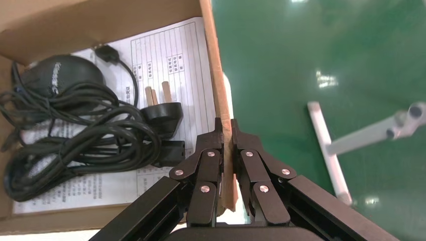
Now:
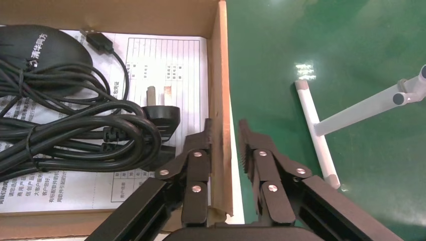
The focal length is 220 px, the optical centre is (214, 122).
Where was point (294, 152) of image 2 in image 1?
[307, 170]
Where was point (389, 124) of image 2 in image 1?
[403, 143]
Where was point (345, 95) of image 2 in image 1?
[357, 115]
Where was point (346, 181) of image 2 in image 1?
[358, 198]
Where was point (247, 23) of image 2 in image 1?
[263, 52]
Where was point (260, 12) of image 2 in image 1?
[275, 41]
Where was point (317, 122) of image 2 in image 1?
[329, 143]
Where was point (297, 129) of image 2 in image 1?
[310, 148]
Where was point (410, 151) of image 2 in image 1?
out of view
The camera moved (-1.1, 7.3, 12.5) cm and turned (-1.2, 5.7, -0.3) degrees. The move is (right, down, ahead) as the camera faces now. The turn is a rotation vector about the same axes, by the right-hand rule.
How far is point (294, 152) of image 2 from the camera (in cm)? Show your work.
Match in image 1: (307, 170)
Lens distortion: small
Corrected for the turn = (307, 170) rotated by (1.2, -5.7, 0.3) degrees = (282, 164)
Disparity in x = 282 − 294 = -12 px
Pixels from centre = 282 − 214 = 68 px
Depth = (focal length × move right − pixels from centre × move ahead) ÷ disparity = (220 × (-1.1) − 68 × 12.5) ÷ (-12) = (-242 − 850) ÷ (-12) = -1092 ÷ (-12) = 91.0 cm
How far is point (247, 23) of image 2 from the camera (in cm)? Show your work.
Match in image 1: (263, 52)
Lens distortion: small
Corrected for the turn = (263, 52) rotated by (1.2, -5.7, 0.3) degrees = (241, 48)
Disparity in y = 48 − 23 = 25 px
Pixels from centre = 48 − 122 = -74 px
Depth = (focal length × move down − pixels from centre × move ahead) ÷ disparity = (220 × 7.3 − (-74) × 12.5) ÷ 25 = (1606 − (-925)) ÷ 25 = 2531 ÷ 25 = 101.2 cm
